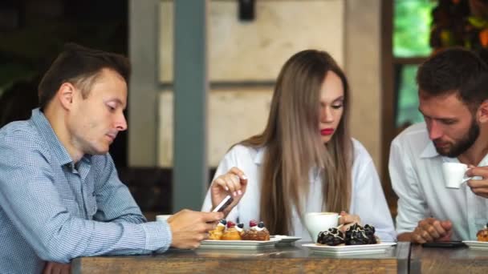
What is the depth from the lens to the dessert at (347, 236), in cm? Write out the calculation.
Edge pixels: (317, 235), (374, 233)
Physical size parallel to the image plane ≈ 16.1 cm
Size in pixels = √((374 − 317)² + (235 − 233)²) = 57 px
Focal length ≈ 1310 px
Depth = focal length × physical size / size in pixels = 1310 × 16.1 / 57 = 370.0 cm
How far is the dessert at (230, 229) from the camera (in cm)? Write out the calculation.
Edge pixels: (221, 237), (241, 237)
Physical size parallel to the image plane ≈ 6.0 cm
Size in pixels = 241 − 221 = 20 px
Depth = focal length × physical size / size in pixels = 1310 × 6.0 / 20 = 393.0 cm
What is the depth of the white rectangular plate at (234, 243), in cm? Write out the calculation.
Edge pixels: (199, 245), (277, 242)
Physical size parallel to the image plane ≈ 22.9 cm
Size in pixels = √((277 − 199)² + (245 − 242)²) = 78 px
Depth = focal length × physical size / size in pixels = 1310 × 22.9 / 78 = 384.6 cm
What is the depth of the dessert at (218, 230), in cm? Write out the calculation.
Edge pixels: (224, 218), (214, 239)
Physical size parallel to the image plane ≈ 6.9 cm
Size in pixels = √((224 − 214)² + (239 − 218)²) = 23 px
Depth = focal length × physical size / size in pixels = 1310 × 6.9 / 23 = 393.0 cm
